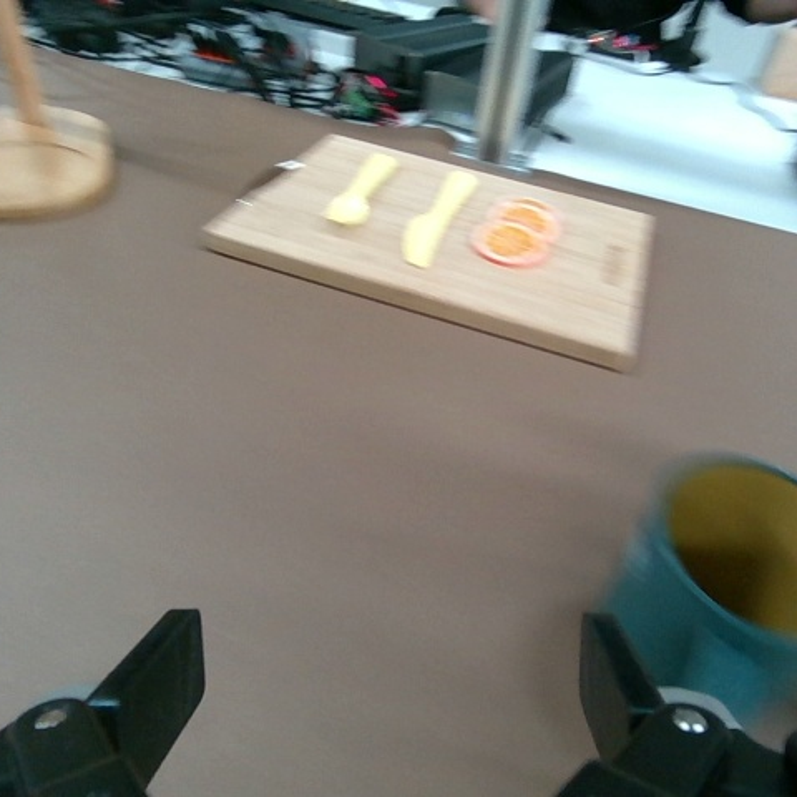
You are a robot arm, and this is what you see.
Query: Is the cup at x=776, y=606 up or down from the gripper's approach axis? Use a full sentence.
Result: In the gripper's own frame, the vertical direction toward the cup at x=776, y=606 is down.
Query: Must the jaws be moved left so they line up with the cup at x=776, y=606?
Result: No
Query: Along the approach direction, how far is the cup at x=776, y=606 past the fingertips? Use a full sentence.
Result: Depth-wise, along the approach, the cup at x=776, y=606 lies in front of the fingers by 88 mm.
